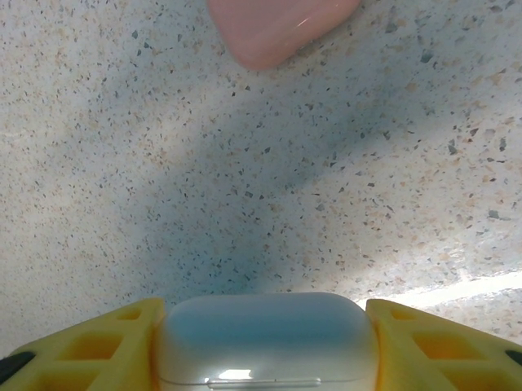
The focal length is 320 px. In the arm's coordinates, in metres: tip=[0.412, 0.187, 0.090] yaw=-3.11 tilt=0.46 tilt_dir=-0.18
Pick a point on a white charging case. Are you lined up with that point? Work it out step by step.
White charging case: pixel (287, 341)
Spot straight below the gripper: (335, 217)
Gap right in the picture ~ 0.013 m, after correcting for the viewing angle (in raw pixels, the point is left of the landing spot)
Gap up in the picture ~ 0.012 m, after correcting for the viewing angle (in raw pixels, the point is below the landing spot)
Picture right, in the arm's axes = (cos(yaw), sin(yaw)) = (cos(-3.11), sin(-3.11)) = (-1.000, -0.032)
Picture up, in the arm's axes = (-sin(yaw), cos(yaw)) = (0.032, -1.000)
Move = gap right * picture right + gap up * picture up = 0.013 * (-1.000, -0.032) + 0.012 * (0.032, -1.000) = (-0.013, -0.012) m
Target = tip + move = (0.412, 0.187) + (-0.013, -0.012) = (0.399, 0.175) m
Distance to move = sqrt((-0.013)**2 + (-0.012)**2) = 0.018 m
Lined up (within 0.02 m)? 0.018 < 0.02, so yes
